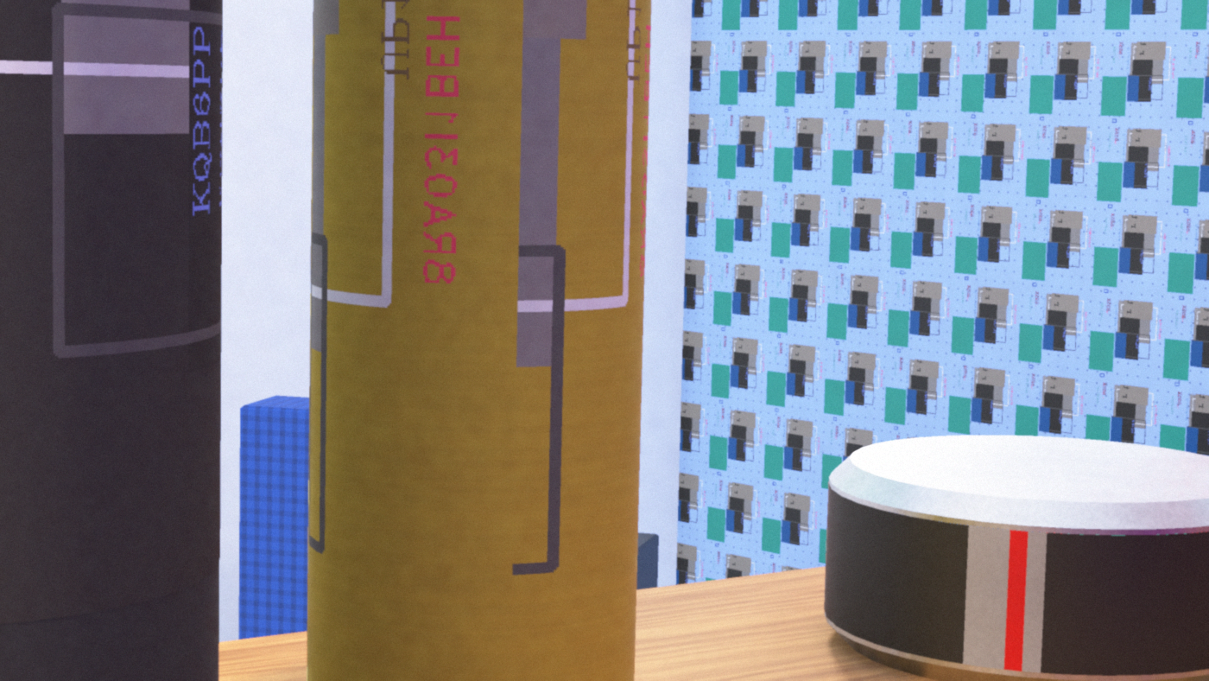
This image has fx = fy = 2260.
[request] Depth reading at the can located at (1022,559)?
(A) 396 mm (B) 237 mm
[reply] (A)
[request] Report the depth value at pixel (1102,442).
(A) 1353 mm (B) 796 mm (C) 468 mm
[reply] (C)
[request] Need to know how much deeper pixel (427,472) is than pixel (55,243).
(A) 42 mm (B) 70 mm
[reply] (B)
[request] What's the z-distance of pixel (130,199) from the camera?
(A) 276 mm (B) 394 mm
[reply] (A)
[request] Find which of pixel (891,582) and pixel (450,247) lies farther from the camera.
(A) pixel (450,247) (B) pixel (891,582)
[reply] (B)
[request] How far into the scene is pixel (15,548), counting from the camera?
(A) 389 mm (B) 270 mm
[reply] (B)
